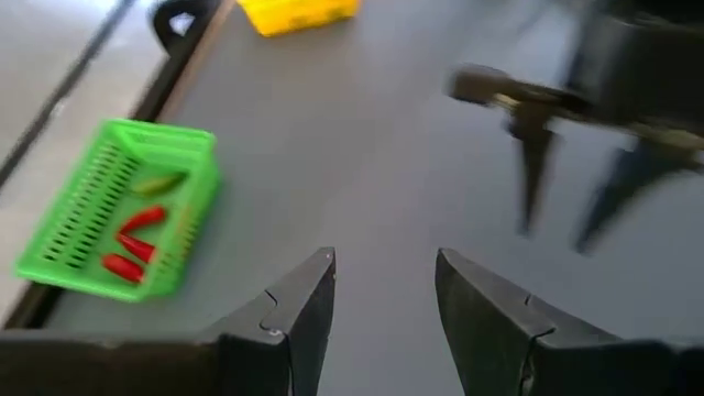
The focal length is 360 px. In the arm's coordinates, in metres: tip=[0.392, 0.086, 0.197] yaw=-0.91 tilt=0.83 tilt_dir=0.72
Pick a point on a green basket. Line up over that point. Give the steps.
Green basket: pixel (116, 209)
Where the gripper would land: (384, 340)
Gap right in the image ~ -0.264 m
Gap up in the image ~ 0.122 m
Image right, in the arm's axes = (cos(yaw), sin(yaw)) = (cos(-0.91), sin(-0.91)) = (0.614, -0.790)
Image up, in the arm's axes = (-sin(yaw), cos(yaw)) = (0.790, 0.614)
Move = gap right * image right + gap up * image up = -0.264 * (0.614, -0.790) + 0.122 * (0.790, 0.614) = (-0.066, 0.283) m
New position = tip + move = (0.392, 0.086) + (-0.066, 0.283) = (0.326, 0.369) m
Length of the move = sqrt((-0.066)**2 + 0.283**2) = 0.291 m
Lined up already (within 0.02 m)? 0.291 >= 0.02, so no
